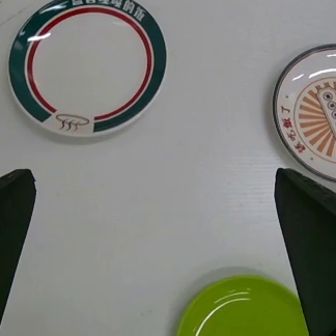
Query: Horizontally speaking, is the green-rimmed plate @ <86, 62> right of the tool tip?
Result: no
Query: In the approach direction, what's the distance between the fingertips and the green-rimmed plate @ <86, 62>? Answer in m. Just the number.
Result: 0.318
